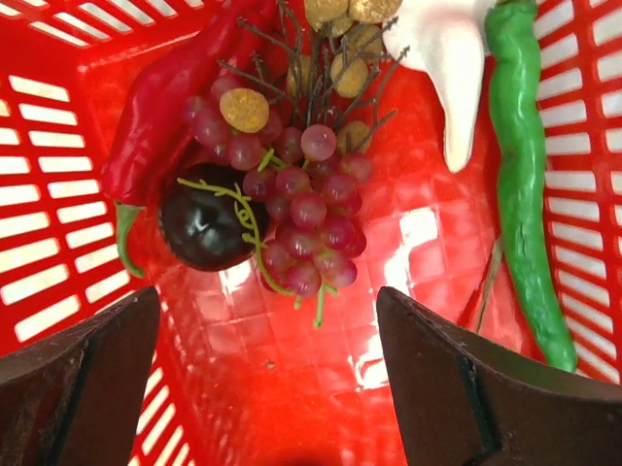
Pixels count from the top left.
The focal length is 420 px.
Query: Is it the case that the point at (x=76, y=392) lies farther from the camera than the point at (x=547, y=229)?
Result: no
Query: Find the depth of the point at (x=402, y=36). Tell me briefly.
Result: 220mm.
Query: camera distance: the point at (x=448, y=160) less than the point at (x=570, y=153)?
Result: no
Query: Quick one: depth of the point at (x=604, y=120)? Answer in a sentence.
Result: The point at (x=604, y=120) sits about 184mm away.
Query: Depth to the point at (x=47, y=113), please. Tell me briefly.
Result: About 221mm.
